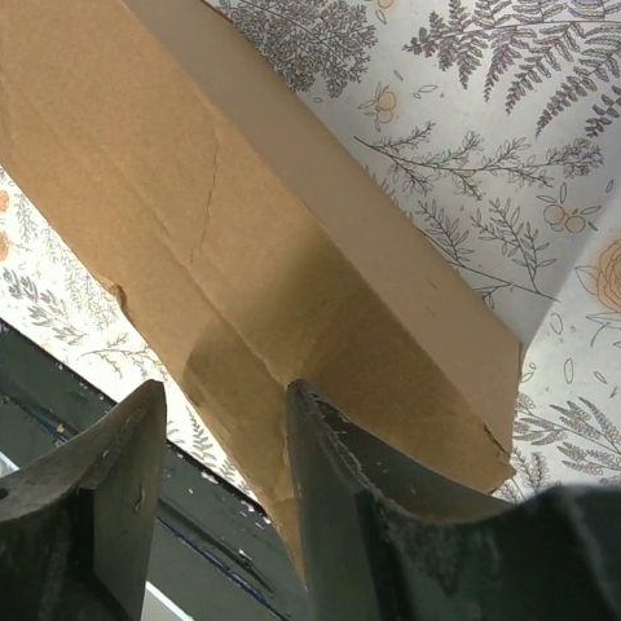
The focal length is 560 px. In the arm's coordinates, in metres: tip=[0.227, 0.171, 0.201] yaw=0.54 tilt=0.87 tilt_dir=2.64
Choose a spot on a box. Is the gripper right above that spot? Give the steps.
Box: at (278, 281)
Spot straight below the gripper: (243, 377)
Gap right in the picture ≈ 0.009 m
Gap up in the picture ≈ 0.027 m
Picture right, in the arm's axes = (cos(yaw), sin(yaw)) = (cos(0.54), sin(0.54)) = (0.858, 0.514)
Picture up, in the arm's axes = (-sin(yaw), cos(yaw)) = (-0.514, 0.858)
Move = gap right · picture right + gap up · picture up = 0.009 · (0.858, 0.514) + 0.027 · (-0.514, 0.858) = (-0.006, 0.028) m
Target = tip + move = (0.227, 0.171) + (-0.006, 0.028) = (0.221, 0.199) m
Length of the move = √((-0.006)² + 0.028²) = 0.029 m
Lined up (within 0.02 m)? 0.029 ≥ 0.02, so no
